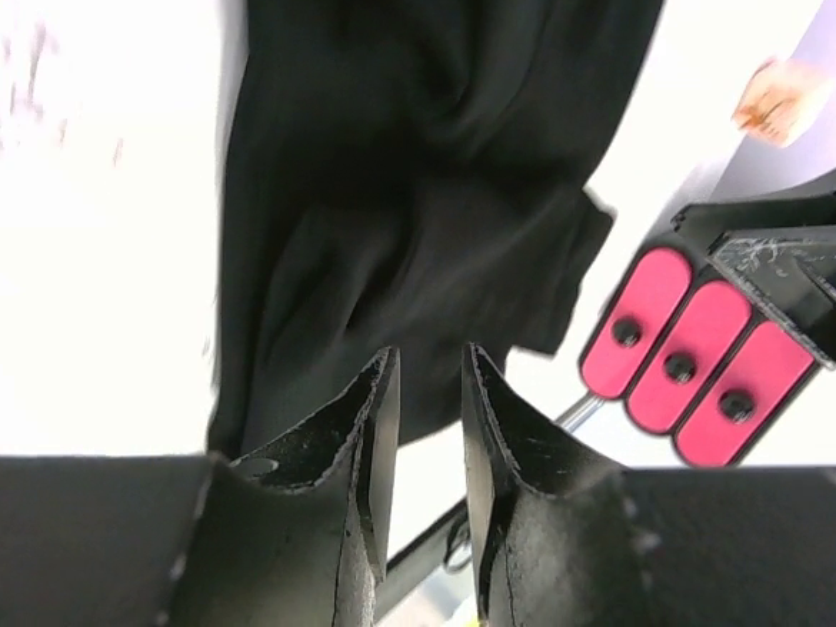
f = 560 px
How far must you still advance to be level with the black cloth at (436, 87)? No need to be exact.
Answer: Roughly 8 cm.
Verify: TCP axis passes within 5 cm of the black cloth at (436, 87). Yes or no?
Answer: Yes.
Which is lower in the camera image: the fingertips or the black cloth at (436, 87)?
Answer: The fingertips.
